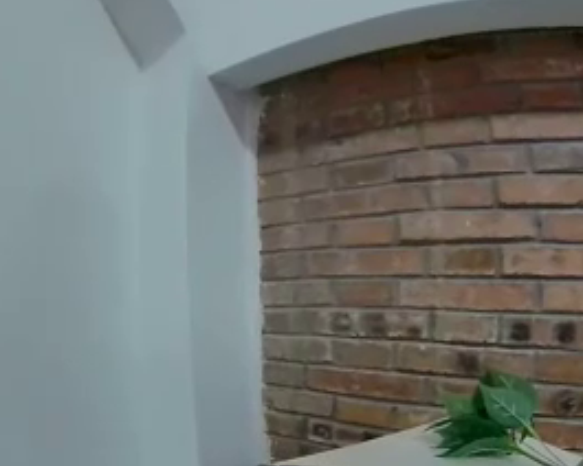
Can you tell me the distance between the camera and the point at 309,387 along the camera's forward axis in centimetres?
63.7

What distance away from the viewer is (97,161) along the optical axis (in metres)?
0.578

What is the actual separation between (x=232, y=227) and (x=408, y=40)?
0.491 m

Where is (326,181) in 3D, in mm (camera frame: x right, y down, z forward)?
(71, -106, 684)

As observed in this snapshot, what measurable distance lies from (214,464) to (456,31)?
93.0cm

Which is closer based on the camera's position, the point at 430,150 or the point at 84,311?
the point at 84,311

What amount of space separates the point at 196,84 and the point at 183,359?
0.532m

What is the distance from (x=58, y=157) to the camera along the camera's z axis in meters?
0.509

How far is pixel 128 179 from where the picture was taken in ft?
2.085

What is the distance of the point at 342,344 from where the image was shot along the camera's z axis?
2.028 feet

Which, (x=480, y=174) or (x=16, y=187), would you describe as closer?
(x=16, y=187)

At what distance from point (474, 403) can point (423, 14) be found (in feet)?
1.963

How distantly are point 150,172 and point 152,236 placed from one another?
0.422 feet

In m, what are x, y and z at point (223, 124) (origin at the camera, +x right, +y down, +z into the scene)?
(-0.140, -0.232, 0.693)

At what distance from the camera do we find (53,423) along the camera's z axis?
40.7 centimetres

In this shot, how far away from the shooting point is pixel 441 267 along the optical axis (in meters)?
0.558

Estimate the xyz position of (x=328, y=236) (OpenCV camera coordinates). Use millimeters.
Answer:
(75, 6, 665)

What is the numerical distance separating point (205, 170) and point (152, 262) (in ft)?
0.668

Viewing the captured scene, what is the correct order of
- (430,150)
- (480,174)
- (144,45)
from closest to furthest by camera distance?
(480,174)
(430,150)
(144,45)

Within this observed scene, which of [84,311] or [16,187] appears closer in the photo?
[16,187]

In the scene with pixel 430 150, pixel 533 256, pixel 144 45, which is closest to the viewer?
pixel 533 256

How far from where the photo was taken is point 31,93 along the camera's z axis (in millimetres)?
473

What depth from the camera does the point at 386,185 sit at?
626 mm
